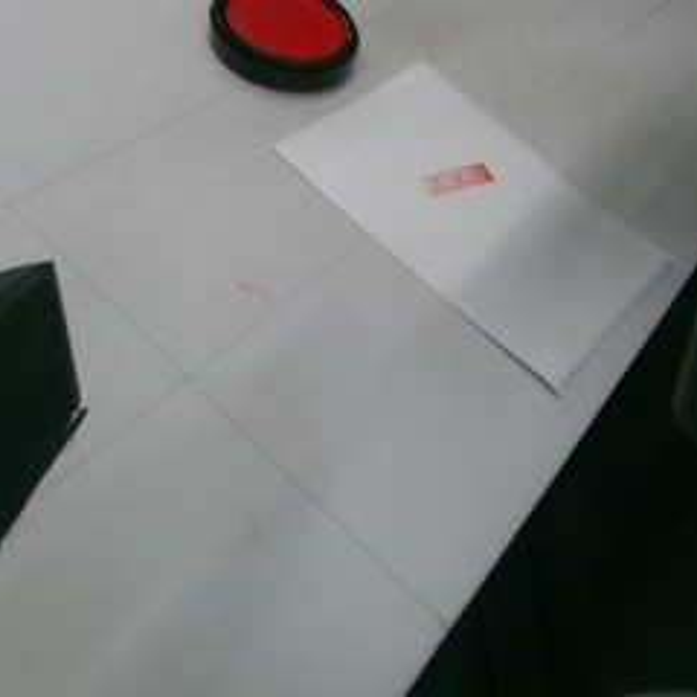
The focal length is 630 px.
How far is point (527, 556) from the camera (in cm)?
23.0
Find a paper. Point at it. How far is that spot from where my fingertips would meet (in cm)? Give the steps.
Where the fingertips would meet: at (362, 321), depth ≈ 10.8 cm
Paper: at (451, 193), depth ≈ 27.3 cm
Forward = object depth - fingertip depth = 27.3 - 10.8 = 16.5 cm
Right of the fingertips ≈ 4.6 cm
Down from the fingertips ≈ -6.3 cm
Straight-line distance = √(forward² + right² + down²) = √(16.5² + 4.6² + (-6.3)²) = 18.3 cm
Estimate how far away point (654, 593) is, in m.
0.22
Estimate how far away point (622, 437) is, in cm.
25.3
